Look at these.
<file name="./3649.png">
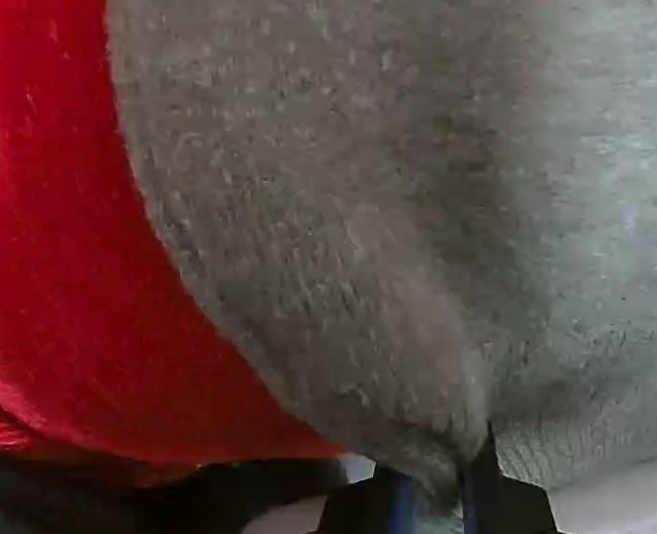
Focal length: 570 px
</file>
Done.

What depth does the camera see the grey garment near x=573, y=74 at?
0.086 meters

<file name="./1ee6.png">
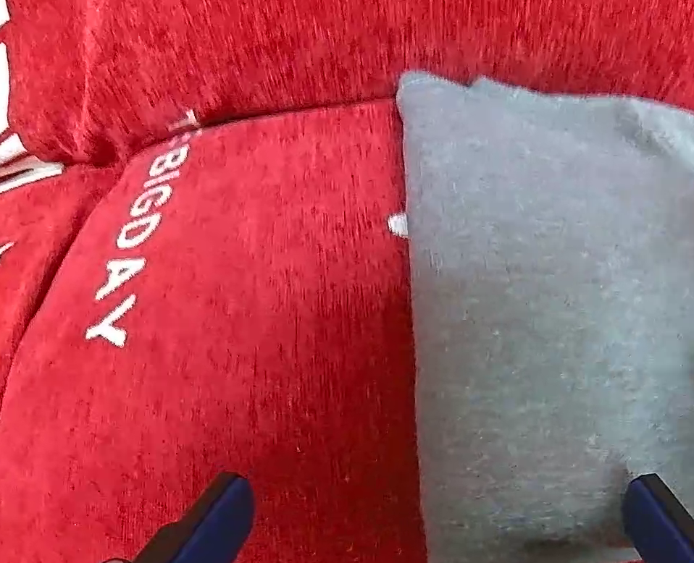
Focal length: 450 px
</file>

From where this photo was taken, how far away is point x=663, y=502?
0.074 meters

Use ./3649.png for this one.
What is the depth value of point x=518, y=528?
0.083 meters

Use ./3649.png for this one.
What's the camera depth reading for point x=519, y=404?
0.109 meters

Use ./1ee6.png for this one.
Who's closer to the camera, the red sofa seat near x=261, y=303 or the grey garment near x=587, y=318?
the grey garment

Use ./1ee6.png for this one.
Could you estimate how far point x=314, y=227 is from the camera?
0.246 meters

